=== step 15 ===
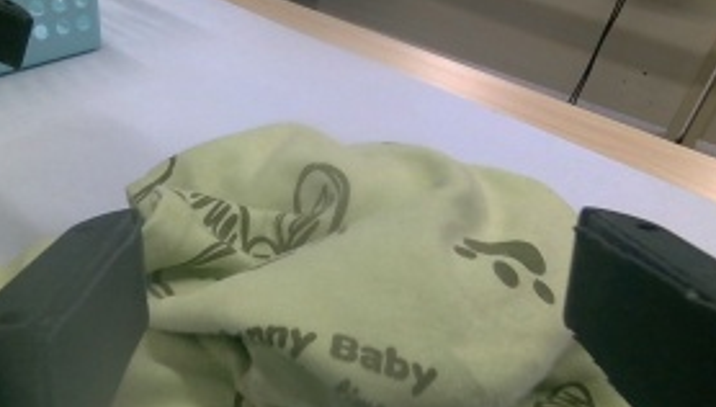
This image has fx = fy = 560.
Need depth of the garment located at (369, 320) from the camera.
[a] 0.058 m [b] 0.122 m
b
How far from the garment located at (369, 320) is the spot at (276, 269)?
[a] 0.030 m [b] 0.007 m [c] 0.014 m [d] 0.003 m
a
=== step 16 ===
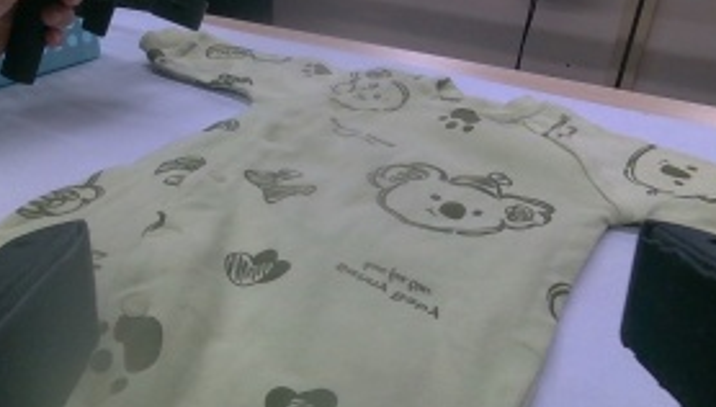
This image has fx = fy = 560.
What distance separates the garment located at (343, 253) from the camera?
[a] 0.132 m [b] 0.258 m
b
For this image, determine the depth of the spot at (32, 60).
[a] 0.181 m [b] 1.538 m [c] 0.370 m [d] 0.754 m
c
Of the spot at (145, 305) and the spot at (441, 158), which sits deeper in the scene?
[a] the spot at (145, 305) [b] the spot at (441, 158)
b
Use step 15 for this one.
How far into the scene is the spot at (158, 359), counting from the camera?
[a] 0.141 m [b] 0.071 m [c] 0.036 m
a
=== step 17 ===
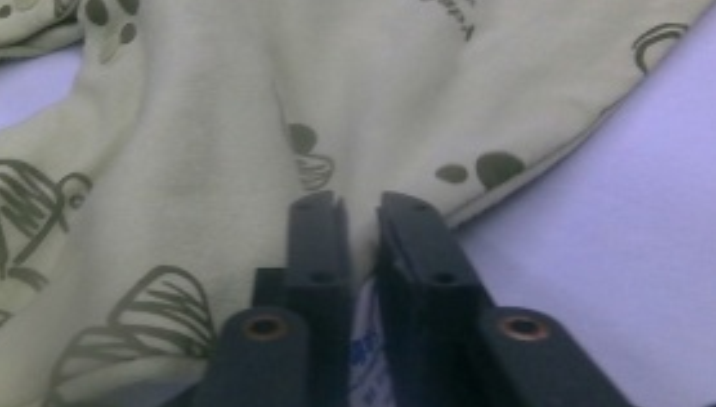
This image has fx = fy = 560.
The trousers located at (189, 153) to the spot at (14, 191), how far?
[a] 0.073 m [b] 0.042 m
b
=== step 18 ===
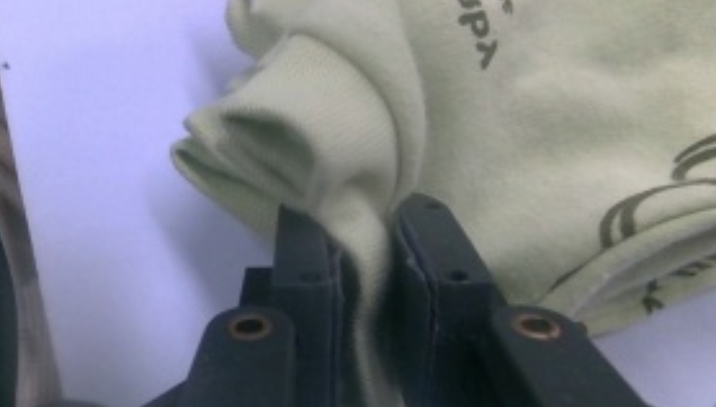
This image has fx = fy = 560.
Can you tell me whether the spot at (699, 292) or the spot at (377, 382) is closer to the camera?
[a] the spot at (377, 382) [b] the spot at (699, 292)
a
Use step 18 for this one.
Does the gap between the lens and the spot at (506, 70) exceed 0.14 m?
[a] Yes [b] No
b
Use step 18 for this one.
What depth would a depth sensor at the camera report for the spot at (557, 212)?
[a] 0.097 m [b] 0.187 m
a
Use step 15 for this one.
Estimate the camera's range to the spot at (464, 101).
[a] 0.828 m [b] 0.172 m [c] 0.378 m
c
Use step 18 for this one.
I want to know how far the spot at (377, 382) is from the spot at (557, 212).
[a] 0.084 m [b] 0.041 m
b
